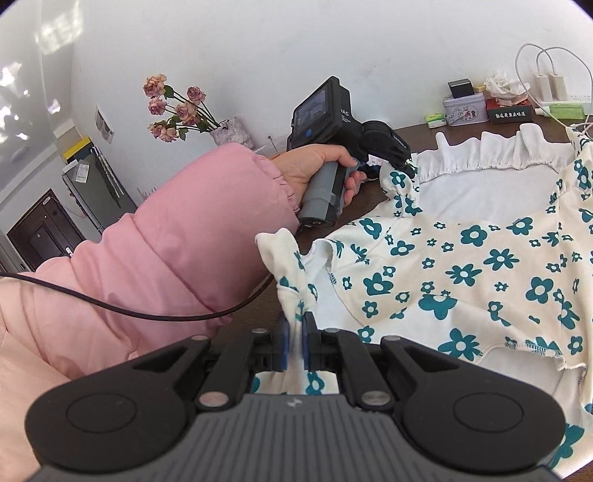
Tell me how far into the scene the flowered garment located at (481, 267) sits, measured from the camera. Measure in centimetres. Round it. From the look of it, the flowered garment located at (481, 267) is 22 cm from the camera.
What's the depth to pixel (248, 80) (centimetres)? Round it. The depth of pixel (248, 80) is 82 cm.
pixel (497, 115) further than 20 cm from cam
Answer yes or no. Yes
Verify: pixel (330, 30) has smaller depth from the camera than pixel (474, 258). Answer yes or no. No
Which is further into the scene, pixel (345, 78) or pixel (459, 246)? Of pixel (345, 78) and pixel (459, 246), the more distant from the viewpoint is pixel (345, 78).
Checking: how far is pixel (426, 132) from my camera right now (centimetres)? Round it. Seen from the camera, pixel (426, 132) lies at a depth of 55 cm.
